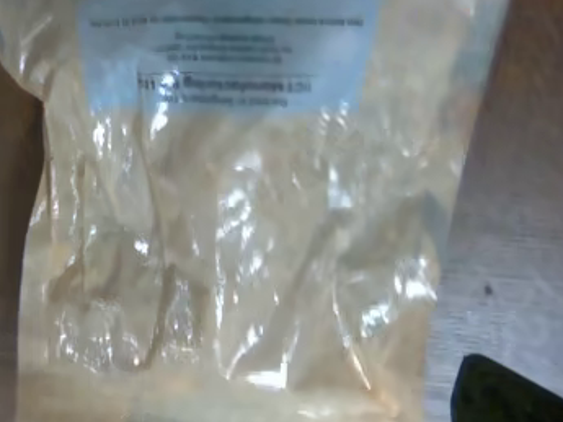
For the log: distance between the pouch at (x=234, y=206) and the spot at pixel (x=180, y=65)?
5.1 cm.
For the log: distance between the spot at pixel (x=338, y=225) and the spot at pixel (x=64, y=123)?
10.2 cm.
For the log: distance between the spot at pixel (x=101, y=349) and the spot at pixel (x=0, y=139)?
9.5 cm.
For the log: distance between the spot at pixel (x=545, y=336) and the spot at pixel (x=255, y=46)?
14.9 cm.
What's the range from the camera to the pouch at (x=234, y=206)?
18.4 cm.
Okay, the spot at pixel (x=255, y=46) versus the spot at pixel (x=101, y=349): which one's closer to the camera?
The spot at pixel (x=255, y=46).
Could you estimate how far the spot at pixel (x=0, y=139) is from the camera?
17.8 cm.
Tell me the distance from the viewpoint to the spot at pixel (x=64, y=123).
17.4 cm.
